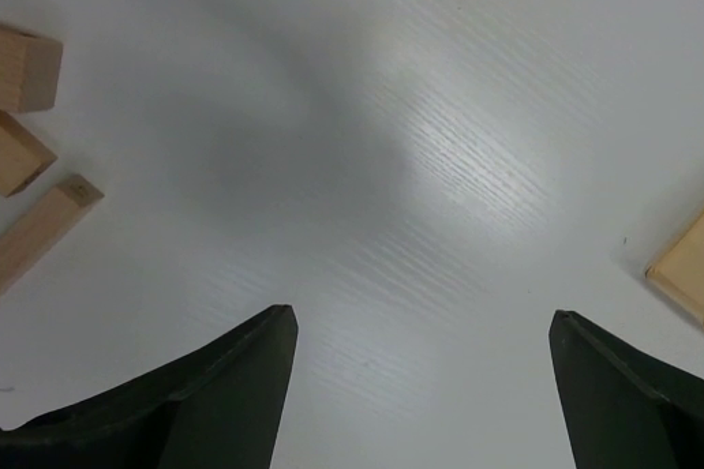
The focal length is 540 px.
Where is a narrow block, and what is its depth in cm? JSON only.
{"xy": [53, 216], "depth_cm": 23.2}
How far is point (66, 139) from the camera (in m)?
0.24
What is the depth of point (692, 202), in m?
0.31
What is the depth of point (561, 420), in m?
0.34
